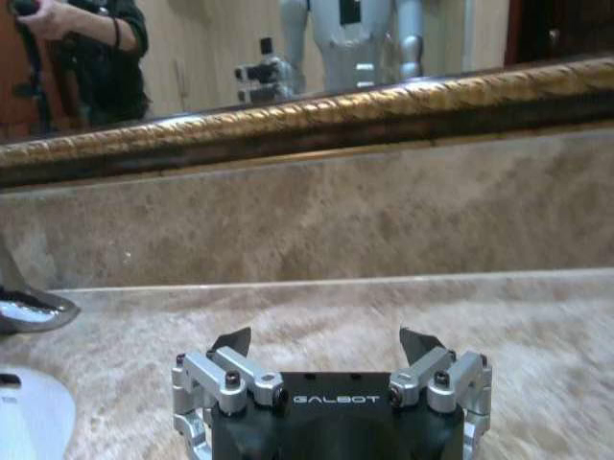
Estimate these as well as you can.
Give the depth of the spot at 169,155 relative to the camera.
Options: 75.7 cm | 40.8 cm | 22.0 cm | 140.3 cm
40.8 cm
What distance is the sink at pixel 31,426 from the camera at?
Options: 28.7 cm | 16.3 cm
28.7 cm
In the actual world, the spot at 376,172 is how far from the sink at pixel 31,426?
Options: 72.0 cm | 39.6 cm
39.6 cm
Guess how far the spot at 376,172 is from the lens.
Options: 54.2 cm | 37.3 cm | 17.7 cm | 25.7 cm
37.3 cm
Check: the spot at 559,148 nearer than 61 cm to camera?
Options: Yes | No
Yes
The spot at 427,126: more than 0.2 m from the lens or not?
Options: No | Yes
Yes
